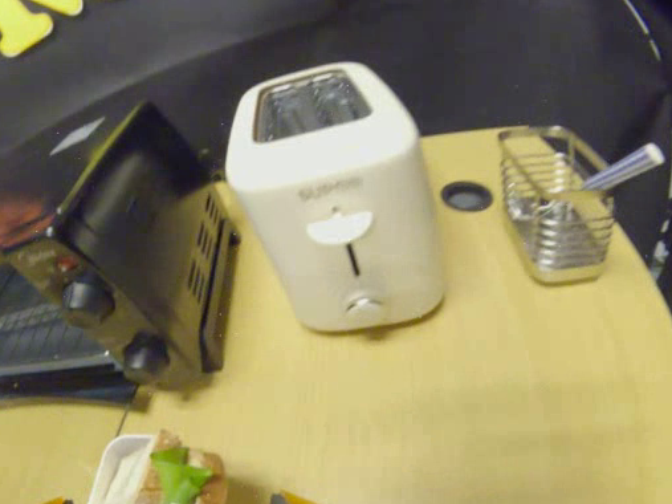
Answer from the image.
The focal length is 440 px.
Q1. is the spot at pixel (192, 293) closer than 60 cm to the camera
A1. Yes

